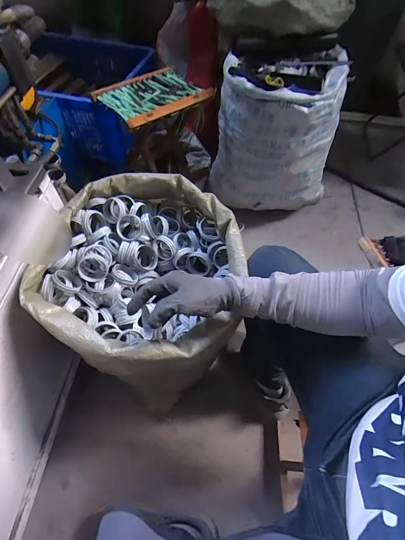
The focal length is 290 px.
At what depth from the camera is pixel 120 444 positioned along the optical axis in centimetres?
78.0

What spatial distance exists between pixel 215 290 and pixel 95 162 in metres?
1.046

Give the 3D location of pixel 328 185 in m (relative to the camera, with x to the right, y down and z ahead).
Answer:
(0.564, -0.379, 1.278)

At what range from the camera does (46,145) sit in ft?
2.714

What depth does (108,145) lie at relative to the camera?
1.139 metres

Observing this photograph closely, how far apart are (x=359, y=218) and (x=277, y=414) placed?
0.851m

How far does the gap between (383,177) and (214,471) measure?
133.6cm

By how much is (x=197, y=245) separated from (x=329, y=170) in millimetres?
950

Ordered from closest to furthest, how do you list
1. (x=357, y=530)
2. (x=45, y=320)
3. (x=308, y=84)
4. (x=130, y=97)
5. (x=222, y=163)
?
(x=357, y=530), (x=45, y=320), (x=308, y=84), (x=130, y=97), (x=222, y=163)

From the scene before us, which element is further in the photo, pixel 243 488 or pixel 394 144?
pixel 394 144

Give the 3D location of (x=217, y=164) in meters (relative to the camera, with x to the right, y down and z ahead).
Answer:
(0.060, -0.425, 1.156)

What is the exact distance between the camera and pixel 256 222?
1.164 m

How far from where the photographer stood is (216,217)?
62.5 centimetres

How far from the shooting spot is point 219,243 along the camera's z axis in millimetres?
645

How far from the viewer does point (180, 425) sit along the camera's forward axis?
0.802 metres

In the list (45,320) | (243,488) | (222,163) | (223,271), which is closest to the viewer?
(45,320)

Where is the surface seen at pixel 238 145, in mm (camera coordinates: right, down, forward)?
(118, -406, 930)

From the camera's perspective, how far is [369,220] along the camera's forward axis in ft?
3.867

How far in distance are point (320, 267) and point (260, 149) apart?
1.658ft

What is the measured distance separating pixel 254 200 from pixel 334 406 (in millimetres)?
792

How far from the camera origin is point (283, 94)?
77.9 centimetres

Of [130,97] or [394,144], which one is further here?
[394,144]

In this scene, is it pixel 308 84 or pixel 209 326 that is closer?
pixel 209 326
